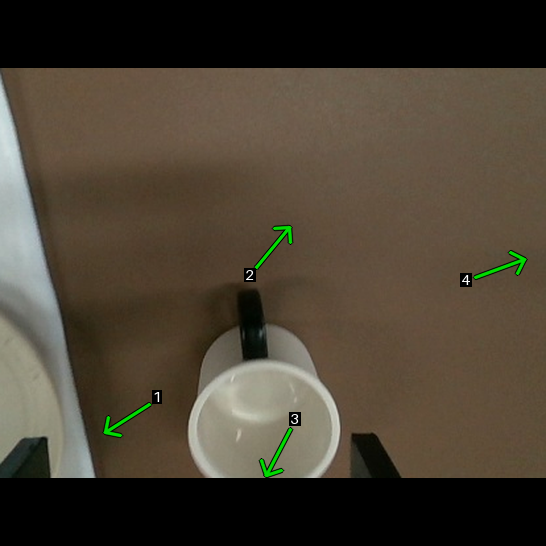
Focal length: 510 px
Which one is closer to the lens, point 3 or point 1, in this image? point 3
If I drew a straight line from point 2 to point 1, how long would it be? approx. 22.2 cm
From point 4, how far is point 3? approx. 24.7 cm
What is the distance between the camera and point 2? approx. 37.5 cm
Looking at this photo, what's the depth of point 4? approx. 39.6 cm
